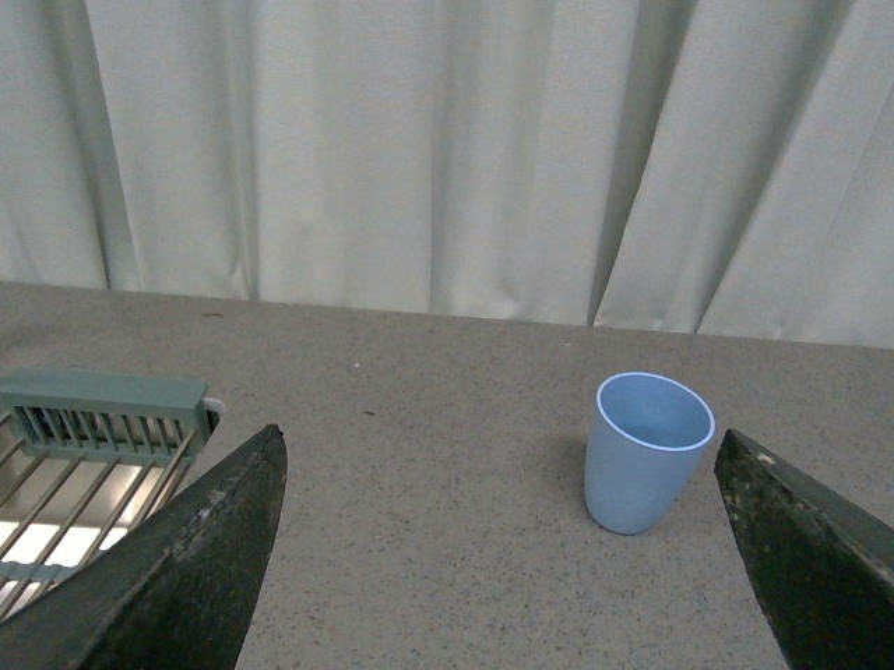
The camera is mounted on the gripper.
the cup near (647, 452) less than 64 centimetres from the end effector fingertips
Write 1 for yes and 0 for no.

1

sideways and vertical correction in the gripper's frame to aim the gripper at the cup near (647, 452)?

right by 11.8 centimetres, then down by 16.7 centimetres

